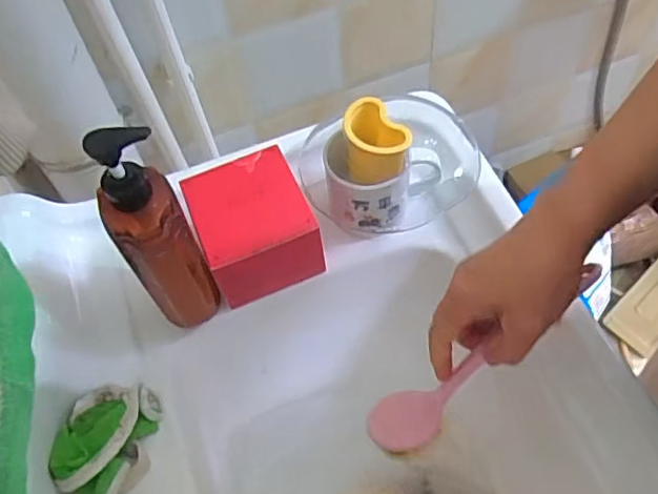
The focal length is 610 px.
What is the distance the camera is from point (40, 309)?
51.7 centimetres

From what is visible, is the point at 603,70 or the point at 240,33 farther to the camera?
the point at 603,70

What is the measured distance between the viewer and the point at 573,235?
38.8 centimetres

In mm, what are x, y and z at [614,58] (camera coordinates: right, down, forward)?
(529, -350, 1128)

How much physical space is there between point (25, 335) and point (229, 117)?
2.031ft

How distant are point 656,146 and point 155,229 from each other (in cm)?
32.6

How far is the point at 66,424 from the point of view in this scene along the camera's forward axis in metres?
0.48

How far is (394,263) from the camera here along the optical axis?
0.59 metres

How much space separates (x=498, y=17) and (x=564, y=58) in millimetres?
204

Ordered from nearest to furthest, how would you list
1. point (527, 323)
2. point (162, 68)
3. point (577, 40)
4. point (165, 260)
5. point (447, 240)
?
1. point (527, 323)
2. point (165, 260)
3. point (447, 240)
4. point (162, 68)
5. point (577, 40)

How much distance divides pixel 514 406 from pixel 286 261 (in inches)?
9.35

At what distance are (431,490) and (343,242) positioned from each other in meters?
0.24

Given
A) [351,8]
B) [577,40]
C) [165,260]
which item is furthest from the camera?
[577,40]

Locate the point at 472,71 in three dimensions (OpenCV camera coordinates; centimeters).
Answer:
(24.3, -29.6, 103.0)

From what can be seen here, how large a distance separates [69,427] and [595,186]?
42.4 centimetres

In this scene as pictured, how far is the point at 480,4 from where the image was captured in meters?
0.92

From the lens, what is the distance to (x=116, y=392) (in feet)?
1.67

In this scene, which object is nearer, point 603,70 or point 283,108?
point 283,108

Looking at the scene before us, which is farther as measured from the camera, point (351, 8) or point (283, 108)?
point (283, 108)

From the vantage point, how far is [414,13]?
2.885 feet

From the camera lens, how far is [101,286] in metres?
0.58

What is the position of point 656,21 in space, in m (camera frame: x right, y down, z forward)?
(0.584, -0.402, 1.087)

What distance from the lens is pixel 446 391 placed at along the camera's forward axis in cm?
47.3
